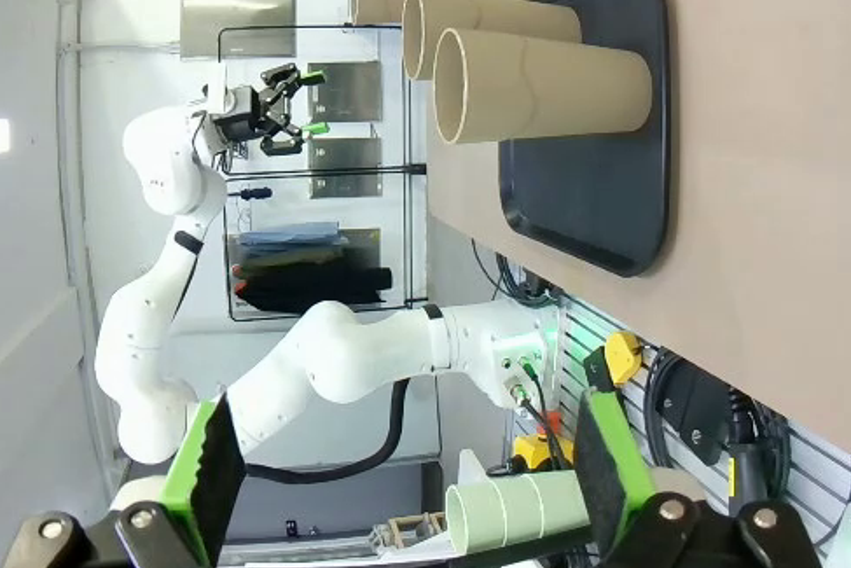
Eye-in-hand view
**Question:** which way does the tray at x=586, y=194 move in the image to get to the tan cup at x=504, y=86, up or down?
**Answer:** up

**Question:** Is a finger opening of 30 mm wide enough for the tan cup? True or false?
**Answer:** false

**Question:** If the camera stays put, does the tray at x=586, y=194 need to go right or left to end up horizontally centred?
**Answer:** left

